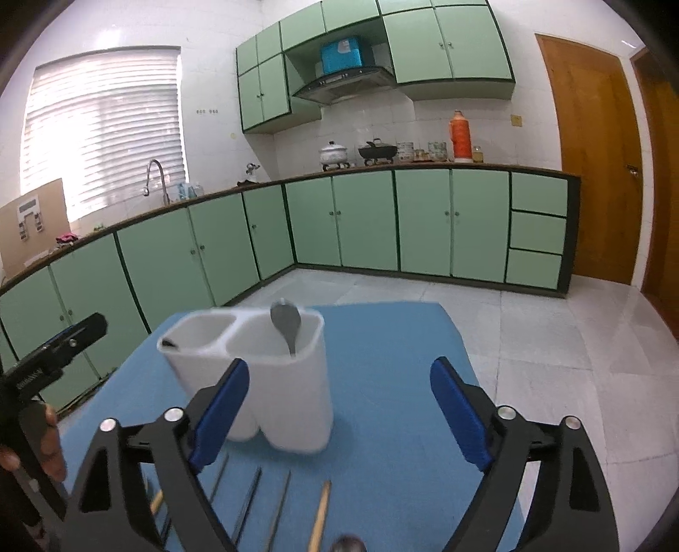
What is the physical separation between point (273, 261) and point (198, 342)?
6.154 feet

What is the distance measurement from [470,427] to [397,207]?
1.679 meters

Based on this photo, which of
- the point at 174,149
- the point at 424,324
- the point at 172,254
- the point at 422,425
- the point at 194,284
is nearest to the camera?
the point at 422,425

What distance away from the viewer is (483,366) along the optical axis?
3.039 feet

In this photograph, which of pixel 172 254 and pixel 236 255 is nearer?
pixel 172 254

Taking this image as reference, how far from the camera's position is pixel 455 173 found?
1319 millimetres

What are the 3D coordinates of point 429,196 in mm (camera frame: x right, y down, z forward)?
(551, -568, 1469)

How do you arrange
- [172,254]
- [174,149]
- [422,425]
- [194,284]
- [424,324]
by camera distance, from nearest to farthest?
[422,425], [424,324], [172,254], [194,284], [174,149]

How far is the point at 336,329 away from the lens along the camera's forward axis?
0.418m

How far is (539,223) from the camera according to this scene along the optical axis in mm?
1157

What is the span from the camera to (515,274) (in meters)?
1.360

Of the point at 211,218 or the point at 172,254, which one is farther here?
the point at 211,218

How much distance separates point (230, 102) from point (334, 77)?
1130 millimetres

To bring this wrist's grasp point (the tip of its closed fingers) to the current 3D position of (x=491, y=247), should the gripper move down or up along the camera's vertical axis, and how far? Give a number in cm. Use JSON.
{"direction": "up", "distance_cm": 29.0}

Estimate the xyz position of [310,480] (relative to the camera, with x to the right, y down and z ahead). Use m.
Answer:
(-0.027, 0.172, 0.187)

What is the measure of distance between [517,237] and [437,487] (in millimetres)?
1548

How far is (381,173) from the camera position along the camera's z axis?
1564 mm

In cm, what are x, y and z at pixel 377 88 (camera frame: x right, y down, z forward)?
(30.6, -164.6, 165.2)

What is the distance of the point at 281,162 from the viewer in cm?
255.2

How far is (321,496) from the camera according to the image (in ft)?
0.558

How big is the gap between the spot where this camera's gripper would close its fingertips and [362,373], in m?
0.201

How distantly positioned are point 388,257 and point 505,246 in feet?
2.678

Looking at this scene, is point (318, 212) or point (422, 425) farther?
point (318, 212)

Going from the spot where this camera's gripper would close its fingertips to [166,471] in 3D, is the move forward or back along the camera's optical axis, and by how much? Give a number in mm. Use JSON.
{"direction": "back", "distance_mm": 87}

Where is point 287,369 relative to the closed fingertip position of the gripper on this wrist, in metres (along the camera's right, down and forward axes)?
(-0.036, 0.017, 0.037)

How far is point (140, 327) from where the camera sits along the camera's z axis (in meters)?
1.147

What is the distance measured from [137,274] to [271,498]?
4.693ft
